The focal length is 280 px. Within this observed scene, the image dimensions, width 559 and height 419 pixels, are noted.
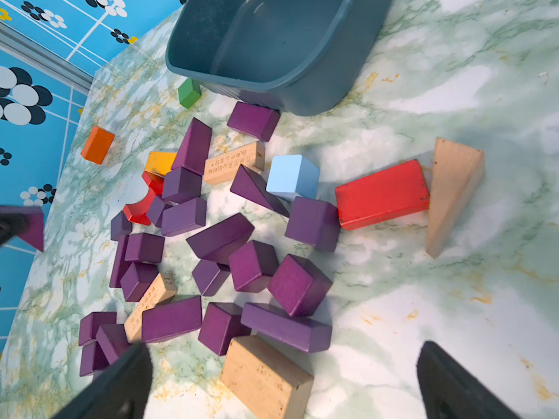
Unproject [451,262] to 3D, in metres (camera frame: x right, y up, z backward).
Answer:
(0.104, -0.029, -0.174)

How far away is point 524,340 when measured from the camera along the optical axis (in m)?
0.149

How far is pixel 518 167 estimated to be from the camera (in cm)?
16.7

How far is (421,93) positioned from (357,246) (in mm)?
117

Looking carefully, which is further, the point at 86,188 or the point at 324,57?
the point at 86,188

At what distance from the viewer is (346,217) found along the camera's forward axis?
0.666ft

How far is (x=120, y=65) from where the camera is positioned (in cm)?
59.8

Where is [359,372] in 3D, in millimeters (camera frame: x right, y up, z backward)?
(52, -98, -187)

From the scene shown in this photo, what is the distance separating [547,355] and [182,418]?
26.7cm

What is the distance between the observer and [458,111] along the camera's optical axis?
192 mm

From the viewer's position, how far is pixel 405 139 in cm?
20.8

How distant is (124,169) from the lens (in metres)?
0.442

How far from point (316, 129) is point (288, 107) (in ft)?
0.105

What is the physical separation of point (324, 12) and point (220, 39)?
0.151m

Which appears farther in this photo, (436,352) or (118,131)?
(118,131)

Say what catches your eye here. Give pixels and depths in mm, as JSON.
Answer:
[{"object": "purple bar", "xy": [287, 328], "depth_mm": 191}, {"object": "red block", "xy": [381, 194], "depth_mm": 194}, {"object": "tan block", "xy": [266, 383], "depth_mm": 189}]

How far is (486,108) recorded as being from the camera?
18.4 cm

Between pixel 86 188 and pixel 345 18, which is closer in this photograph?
pixel 345 18
